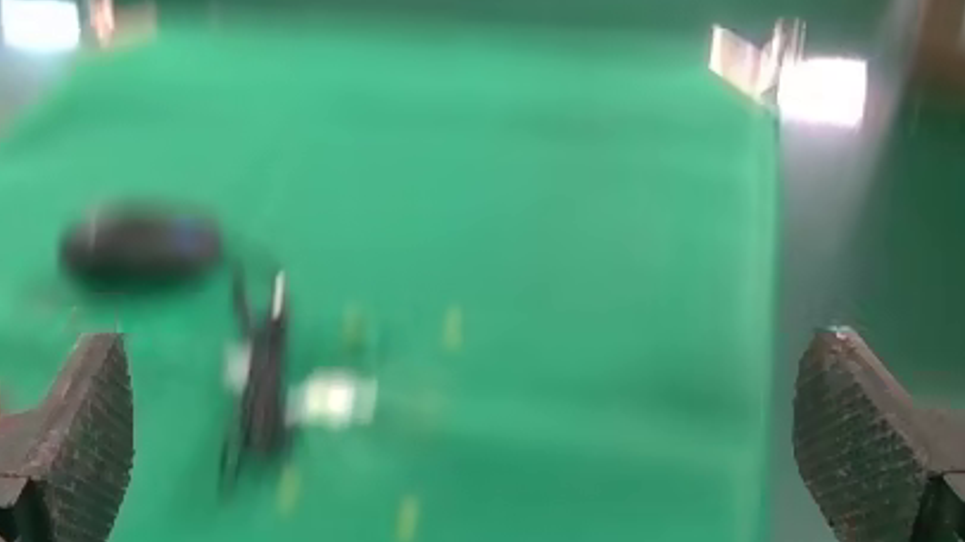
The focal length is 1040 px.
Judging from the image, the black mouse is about eleven centimetres long.
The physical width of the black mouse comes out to five centimetres.
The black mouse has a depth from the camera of sixty-seven centimetres.
